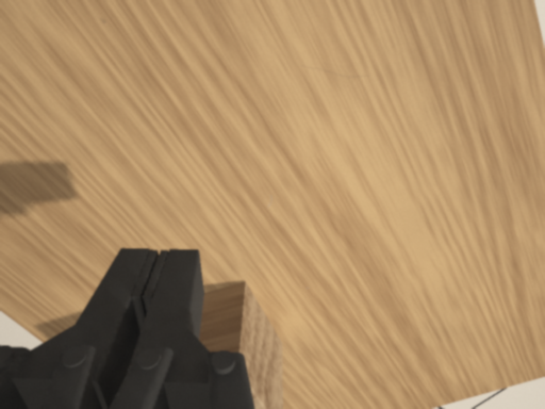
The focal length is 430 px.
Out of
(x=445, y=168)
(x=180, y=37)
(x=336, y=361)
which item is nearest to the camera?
(x=180, y=37)

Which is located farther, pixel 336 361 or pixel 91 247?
pixel 336 361

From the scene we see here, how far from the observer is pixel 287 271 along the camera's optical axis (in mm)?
210

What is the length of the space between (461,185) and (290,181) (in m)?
0.073

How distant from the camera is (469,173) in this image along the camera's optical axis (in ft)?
0.585

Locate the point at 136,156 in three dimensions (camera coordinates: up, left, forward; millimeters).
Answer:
(20, 55, 175)

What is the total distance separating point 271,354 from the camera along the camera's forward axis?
0.216 m

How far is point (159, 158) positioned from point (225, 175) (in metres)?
0.028

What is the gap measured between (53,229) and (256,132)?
0.347ft

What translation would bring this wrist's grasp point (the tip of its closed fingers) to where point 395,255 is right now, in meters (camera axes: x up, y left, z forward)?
(-0.004, -0.090, 0.079)

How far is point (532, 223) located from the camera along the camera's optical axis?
0.631 ft

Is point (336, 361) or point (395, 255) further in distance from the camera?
point (336, 361)

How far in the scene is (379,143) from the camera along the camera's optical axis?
0.561 feet

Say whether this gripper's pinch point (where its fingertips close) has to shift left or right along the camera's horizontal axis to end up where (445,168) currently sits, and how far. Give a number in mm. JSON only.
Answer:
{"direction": "right", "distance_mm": 103}

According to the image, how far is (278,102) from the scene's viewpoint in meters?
0.162

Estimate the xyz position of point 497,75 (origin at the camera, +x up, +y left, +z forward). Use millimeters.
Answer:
(47, -82, 155)

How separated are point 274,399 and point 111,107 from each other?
0.146 metres

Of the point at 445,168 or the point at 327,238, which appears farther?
the point at 327,238

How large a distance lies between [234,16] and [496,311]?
193mm

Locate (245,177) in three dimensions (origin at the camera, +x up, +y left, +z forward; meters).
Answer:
(0.011, 0.011, 0.180)

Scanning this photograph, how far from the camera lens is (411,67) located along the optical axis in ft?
0.506

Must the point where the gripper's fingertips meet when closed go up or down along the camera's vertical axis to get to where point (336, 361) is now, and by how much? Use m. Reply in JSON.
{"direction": "down", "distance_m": 0.071}

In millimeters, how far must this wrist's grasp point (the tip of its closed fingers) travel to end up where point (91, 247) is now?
95

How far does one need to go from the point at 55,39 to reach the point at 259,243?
0.375 ft

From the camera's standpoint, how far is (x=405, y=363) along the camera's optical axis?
24.9 centimetres

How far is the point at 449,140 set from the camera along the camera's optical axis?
0.170m

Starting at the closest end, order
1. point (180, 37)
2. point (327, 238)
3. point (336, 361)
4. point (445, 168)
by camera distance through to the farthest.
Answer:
1. point (180, 37)
2. point (445, 168)
3. point (327, 238)
4. point (336, 361)
